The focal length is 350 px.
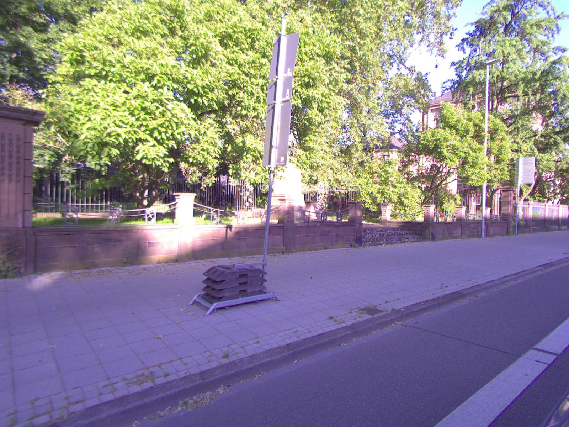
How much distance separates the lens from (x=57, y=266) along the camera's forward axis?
658 centimetres

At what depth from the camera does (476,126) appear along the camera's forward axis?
1758 cm

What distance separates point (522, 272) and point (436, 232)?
6.88 meters

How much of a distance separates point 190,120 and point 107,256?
3.15 meters

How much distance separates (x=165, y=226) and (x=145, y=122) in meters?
2.48

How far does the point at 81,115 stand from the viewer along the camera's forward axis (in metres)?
6.30

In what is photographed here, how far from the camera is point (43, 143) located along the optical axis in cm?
1035

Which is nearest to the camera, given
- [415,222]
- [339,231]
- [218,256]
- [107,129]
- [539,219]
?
[107,129]

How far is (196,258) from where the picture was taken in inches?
323

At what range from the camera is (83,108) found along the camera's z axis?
617 centimetres

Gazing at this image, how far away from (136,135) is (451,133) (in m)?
16.2

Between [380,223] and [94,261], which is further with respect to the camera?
[380,223]

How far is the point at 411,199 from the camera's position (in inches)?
707

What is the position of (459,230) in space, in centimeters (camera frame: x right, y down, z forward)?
(825, 76, 1626)

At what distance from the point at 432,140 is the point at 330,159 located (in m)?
17.3

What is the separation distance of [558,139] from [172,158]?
1185 inches

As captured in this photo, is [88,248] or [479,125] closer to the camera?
[88,248]

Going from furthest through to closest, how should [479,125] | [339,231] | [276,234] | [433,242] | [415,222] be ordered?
[479,125] → [415,222] → [433,242] → [339,231] → [276,234]

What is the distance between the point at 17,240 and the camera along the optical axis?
6.10 m

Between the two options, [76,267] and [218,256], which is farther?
[218,256]

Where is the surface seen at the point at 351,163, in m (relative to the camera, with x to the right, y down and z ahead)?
(7.12, -5.03, 36.86)

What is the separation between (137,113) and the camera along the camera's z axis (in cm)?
590

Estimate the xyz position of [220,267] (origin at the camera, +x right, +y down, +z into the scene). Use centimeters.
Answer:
(-132, 106, 737)
